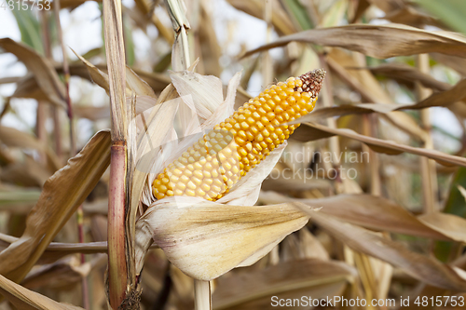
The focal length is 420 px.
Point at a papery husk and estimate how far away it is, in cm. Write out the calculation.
Location: (216, 232)
Edges: (136, 235), (306, 222)
Apparent size = √((306 − 136)² + (235 − 222)²) = 170 px
True size ≈ 12.1 cm
Depth = focal length × true size / apparent size = 420 × 12.1 / 170 = 29.9 cm
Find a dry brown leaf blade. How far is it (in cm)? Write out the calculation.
Location: (365, 212)
Edges: (261, 194), (453, 238)
Apparent size = √((453 − 261)² + (238 − 194)²) = 197 px
True size ≈ 23.9 cm
Depth = focal length × true size / apparent size = 420 × 23.9 / 197 = 51.0 cm
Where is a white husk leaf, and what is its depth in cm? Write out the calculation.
Location: (253, 181)
Edges: (231, 204), (286, 142)
Apparent size = √((286 − 231)² + (204 − 142)²) = 83 px
True size ≈ 6.7 cm
Depth = focal length × true size / apparent size = 420 × 6.7 / 83 = 33.9 cm
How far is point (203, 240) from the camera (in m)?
0.300
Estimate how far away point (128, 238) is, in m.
0.299
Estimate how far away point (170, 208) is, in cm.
29.9
